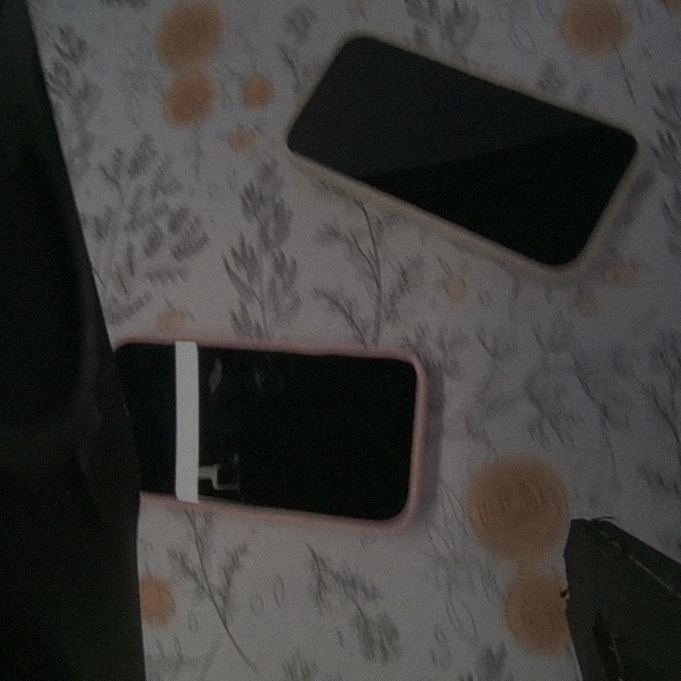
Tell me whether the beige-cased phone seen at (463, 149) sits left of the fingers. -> nope
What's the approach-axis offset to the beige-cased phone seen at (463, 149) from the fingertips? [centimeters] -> roughly 21.0 centimetres
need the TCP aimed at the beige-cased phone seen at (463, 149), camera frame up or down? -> up
